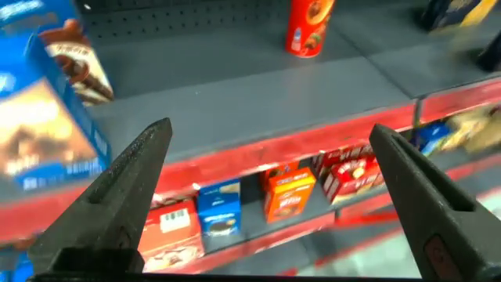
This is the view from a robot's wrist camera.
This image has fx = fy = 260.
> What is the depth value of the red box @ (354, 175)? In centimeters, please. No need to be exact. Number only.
68
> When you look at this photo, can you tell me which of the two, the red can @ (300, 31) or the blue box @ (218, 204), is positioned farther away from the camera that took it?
blue box
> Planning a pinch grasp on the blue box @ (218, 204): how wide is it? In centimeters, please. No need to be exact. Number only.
9
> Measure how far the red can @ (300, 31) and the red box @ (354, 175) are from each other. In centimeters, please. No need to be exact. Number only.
41
